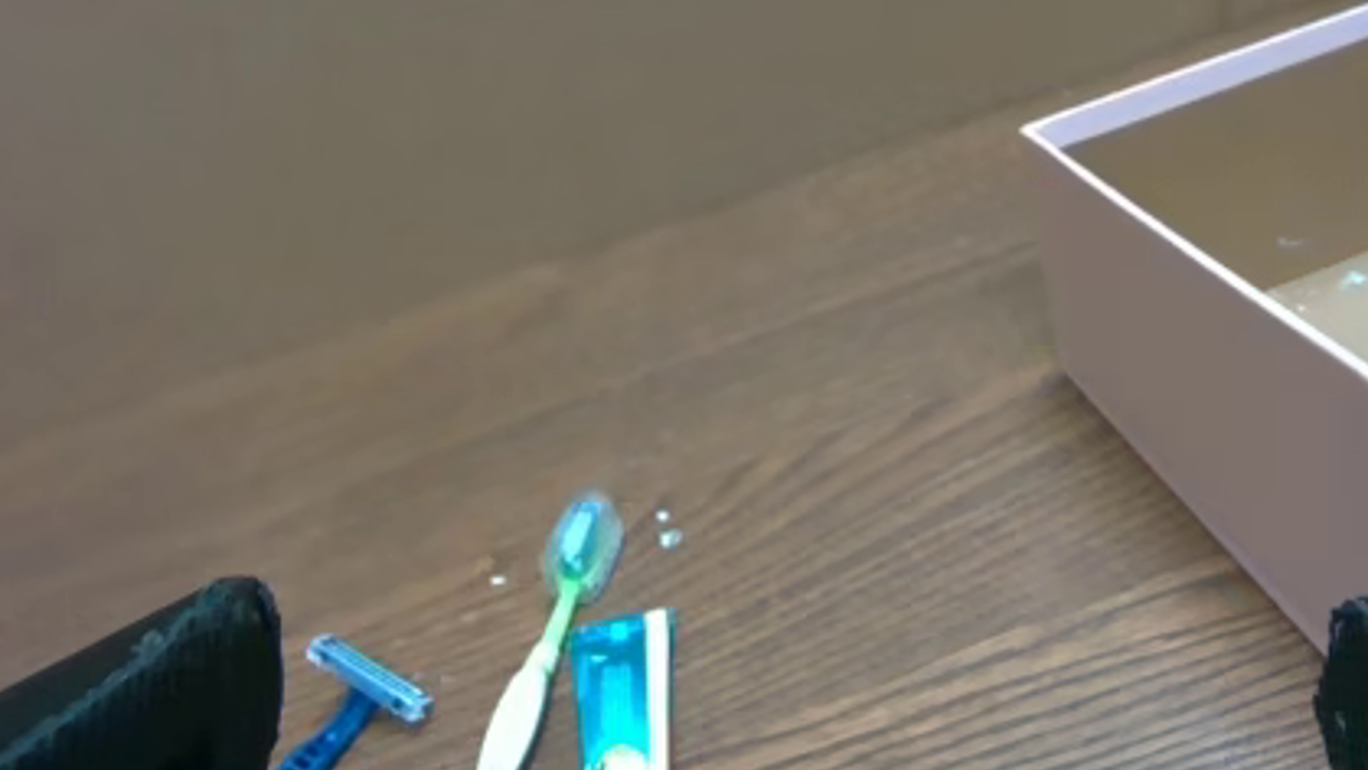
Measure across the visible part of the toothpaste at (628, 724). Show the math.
Physical size ≈ 2.6 cm
Endpoints: (579, 724), (670, 724)
Size in the image = 670 − 579 = 91 px
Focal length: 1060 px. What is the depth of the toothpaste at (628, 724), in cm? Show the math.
Depth = focal length × physical size ÷ size in the image = 1060 × 2.6 ÷ 91 = 30.3 cm
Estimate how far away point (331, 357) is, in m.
0.57
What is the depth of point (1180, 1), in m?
0.63
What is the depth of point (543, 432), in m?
0.46
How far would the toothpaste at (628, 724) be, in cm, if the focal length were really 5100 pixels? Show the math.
Depth = focal length × physical size ÷ size in the image = 5100 × 2.6 ÷ 91 = 145.7 cm
